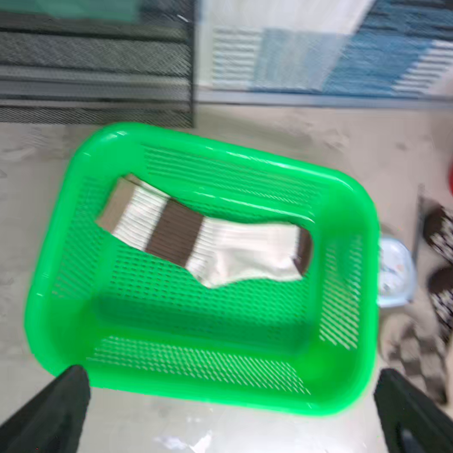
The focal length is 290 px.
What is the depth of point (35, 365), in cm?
35.1
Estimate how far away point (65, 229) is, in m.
0.296
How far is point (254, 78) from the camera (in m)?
0.478
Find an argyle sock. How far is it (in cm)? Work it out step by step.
Pixel: (226, 253)
Edges: (103, 210), (305, 272)
Apparent size = √((305 − 103)² + (272 − 210)²) = 211 px
True size ≈ 27.8 cm
Depth = focal length × true size / apparent size = 290 × 27.8 / 211 = 38.2 cm
